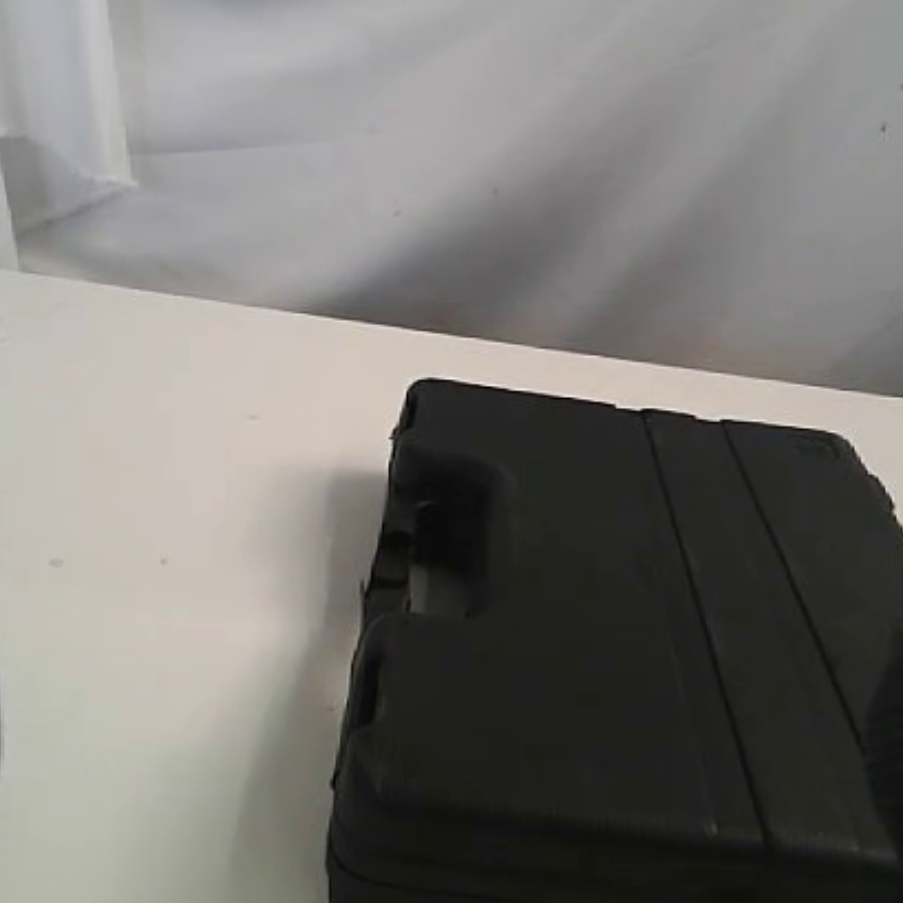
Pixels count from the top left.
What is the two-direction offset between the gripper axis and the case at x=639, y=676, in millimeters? right 63 mm and down 115 mm
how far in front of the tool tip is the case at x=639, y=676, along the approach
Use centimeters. 19.3 cm
